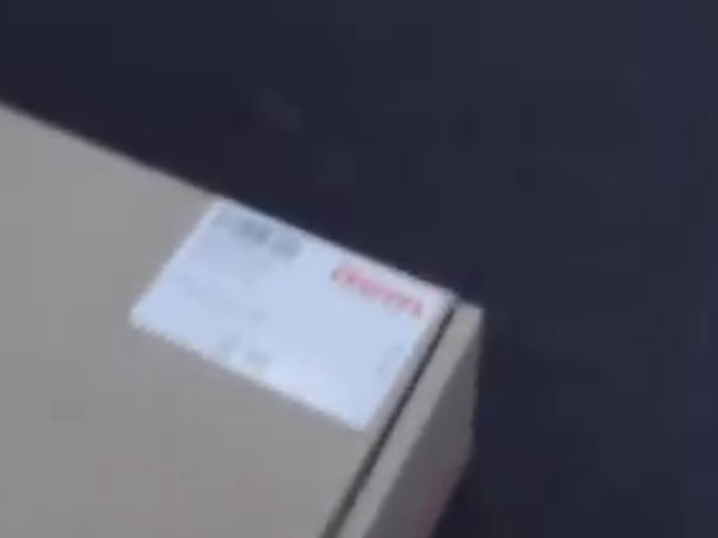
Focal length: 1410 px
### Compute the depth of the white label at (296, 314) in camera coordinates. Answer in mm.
353 mm or so.

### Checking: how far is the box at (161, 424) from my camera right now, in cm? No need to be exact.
34 cm from the camera.

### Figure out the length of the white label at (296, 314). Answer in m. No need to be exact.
I'd guess 0.07 m.

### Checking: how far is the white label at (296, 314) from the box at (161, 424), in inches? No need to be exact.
Around 2 in.

